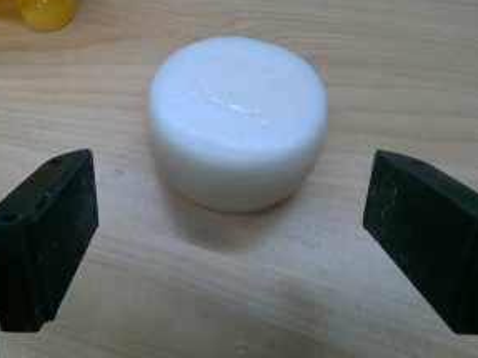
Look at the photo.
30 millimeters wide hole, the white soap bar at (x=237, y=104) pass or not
No
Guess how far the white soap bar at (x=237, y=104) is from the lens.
12.1 centimeters
